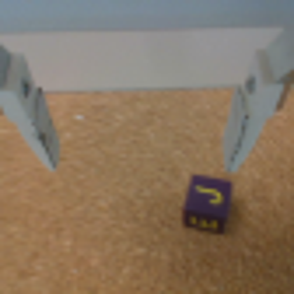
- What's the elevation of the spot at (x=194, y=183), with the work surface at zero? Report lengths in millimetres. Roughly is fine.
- 34 millimeters
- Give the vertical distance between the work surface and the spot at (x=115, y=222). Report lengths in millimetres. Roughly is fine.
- 0 millimeters
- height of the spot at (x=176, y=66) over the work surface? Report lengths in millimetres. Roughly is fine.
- 31 millimeters
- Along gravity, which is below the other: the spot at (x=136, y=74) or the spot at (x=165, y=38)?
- the spot at (x=136, y=74)
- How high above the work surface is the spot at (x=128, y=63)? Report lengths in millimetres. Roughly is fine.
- 36 millimeters
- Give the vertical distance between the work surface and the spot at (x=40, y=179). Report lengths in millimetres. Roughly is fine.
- 0 millimeters
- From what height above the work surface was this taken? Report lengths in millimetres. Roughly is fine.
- 303 millimeters
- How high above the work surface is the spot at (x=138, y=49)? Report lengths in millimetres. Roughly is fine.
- 54 millimeters
